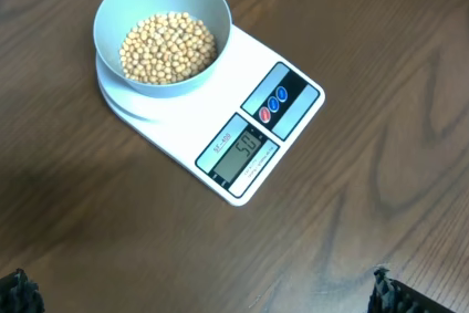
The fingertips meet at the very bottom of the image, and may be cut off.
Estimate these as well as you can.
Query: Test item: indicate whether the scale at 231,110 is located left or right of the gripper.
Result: right
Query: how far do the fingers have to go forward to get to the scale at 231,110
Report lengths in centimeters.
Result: 27.2
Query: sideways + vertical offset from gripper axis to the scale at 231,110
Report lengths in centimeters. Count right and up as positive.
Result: [2.5, -2.8]
